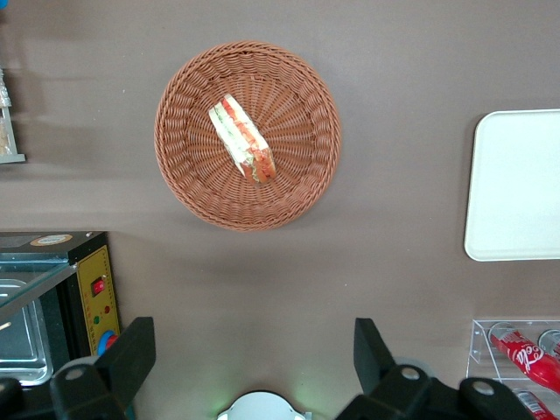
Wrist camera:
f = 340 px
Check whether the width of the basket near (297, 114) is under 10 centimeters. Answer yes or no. No
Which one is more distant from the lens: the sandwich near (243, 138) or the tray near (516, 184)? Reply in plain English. Of the two, the sandwich near (243, 138) and the tray near (516, 184), the farther is the tray.
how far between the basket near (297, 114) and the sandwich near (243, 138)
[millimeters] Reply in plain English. The direct distance between the basket near (297, 114) and the sandwich near (243, 138) works out to 129 millimeters.
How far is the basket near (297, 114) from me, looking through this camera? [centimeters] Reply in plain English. Seen from the camera, the basket near (297, 114) lies at a depth of 56.3 centimeters.
